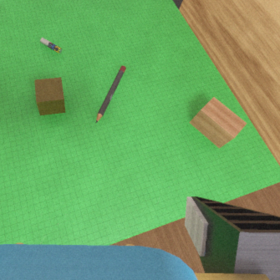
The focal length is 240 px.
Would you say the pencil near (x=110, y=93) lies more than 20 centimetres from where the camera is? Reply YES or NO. YES
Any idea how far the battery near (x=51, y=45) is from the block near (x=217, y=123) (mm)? About 314 millimetres
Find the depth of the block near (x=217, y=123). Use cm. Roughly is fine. About 39 centimetres
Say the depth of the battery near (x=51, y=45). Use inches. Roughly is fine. About 16 inches
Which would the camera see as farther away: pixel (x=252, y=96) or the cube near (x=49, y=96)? Pixel (x=252, y=96)
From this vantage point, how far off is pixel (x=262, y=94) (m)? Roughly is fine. About 0.78 metres
